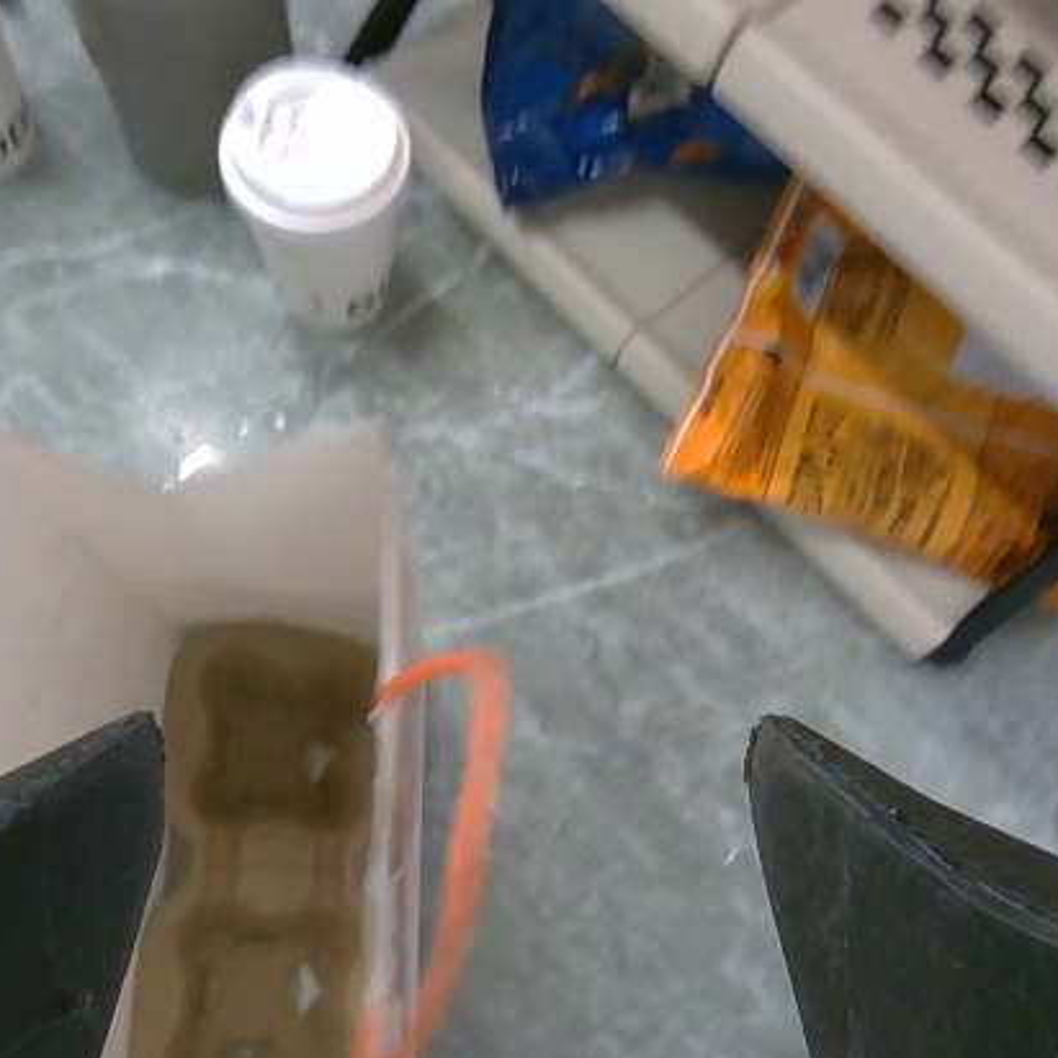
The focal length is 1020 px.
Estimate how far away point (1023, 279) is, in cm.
33.7
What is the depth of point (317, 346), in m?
0.57
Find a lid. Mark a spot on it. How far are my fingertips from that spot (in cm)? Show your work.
Where the fingertips would meet: at (456, 737), depth ≈ 14.9 cm
Lid: at (310, 129), depth ≈ 46.9 cm
Ahead = object depth - fingertip depth = 46.9 - 14.9 = 32.0 cm
Right of the fingertips ≈ -8.0 cm
Down from the fingertips ≈ -24.3 cm
Distance = √(ahead² + right² + down²) = √(32.0² + (-8.0)² + (-24.3)²) = 41.0 cm
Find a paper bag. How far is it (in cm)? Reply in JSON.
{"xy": [57, 585], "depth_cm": 32.4}
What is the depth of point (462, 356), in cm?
57.2
